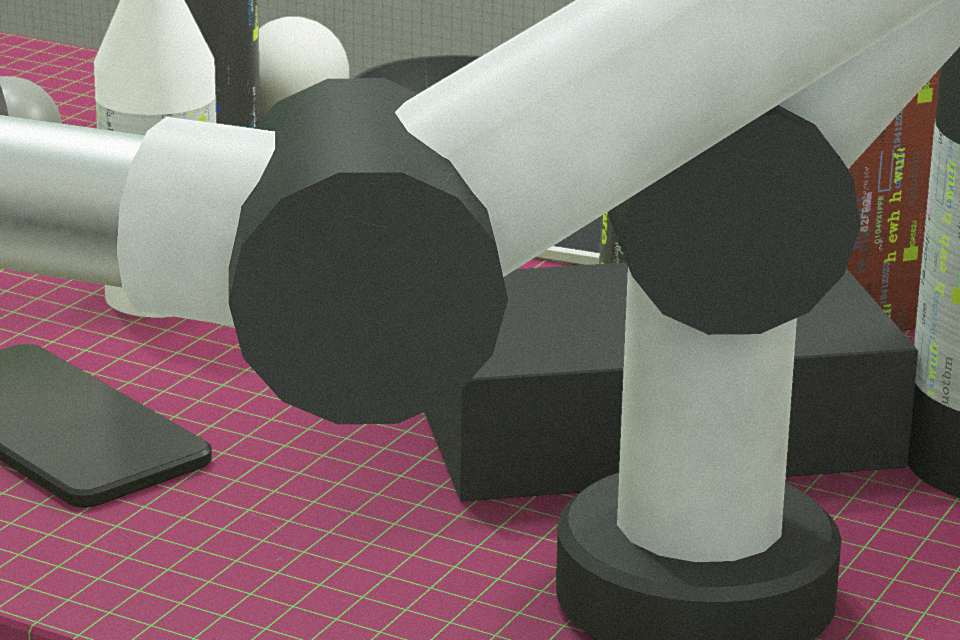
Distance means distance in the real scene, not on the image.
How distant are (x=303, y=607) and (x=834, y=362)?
256 millimetres

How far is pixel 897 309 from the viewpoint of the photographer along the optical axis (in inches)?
47.95

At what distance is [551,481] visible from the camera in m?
1.054

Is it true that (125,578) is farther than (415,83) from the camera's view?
No

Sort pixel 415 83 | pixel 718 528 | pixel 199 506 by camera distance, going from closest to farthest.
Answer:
pixel 718 528
pixel 199 506
pixel 415 83

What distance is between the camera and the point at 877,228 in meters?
1.194

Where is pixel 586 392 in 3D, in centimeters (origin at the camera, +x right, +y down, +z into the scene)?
(4.5, 3.0, 104.1)

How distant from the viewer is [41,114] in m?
1.372

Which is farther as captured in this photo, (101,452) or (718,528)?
(101,452)

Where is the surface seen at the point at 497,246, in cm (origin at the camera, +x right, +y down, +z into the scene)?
(0.5, -2.3, 77.6)

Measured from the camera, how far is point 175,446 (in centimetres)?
107.6

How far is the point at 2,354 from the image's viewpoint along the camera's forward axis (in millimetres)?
1163

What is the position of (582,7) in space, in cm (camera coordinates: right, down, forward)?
(3.3, -10.1, 80.1)

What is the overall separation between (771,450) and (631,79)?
0.649ft

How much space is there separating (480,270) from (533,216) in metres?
0.041

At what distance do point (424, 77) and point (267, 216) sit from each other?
0.771 m

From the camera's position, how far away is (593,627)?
0.940m

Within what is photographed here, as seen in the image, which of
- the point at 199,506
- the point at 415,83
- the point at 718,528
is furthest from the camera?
the point at 415,83

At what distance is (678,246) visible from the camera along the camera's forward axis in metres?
0.866

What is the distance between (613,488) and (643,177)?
219 mm

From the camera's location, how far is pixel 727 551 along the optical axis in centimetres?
93.2

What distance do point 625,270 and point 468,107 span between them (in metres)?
0.374

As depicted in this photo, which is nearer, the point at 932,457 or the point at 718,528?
the point at 718,528
